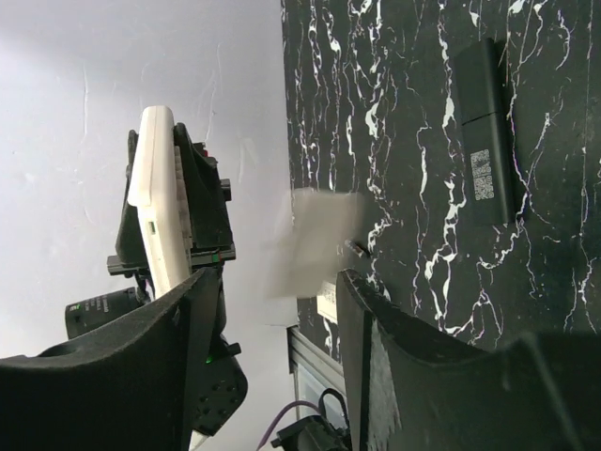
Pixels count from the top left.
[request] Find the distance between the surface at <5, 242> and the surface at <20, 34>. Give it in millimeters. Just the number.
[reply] 300
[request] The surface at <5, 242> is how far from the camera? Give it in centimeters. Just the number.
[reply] 58.8
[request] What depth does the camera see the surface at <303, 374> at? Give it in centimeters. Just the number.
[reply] 77.4
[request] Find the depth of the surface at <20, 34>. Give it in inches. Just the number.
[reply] 22.5
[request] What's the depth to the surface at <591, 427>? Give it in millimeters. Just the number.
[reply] 30
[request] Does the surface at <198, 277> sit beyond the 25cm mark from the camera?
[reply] no
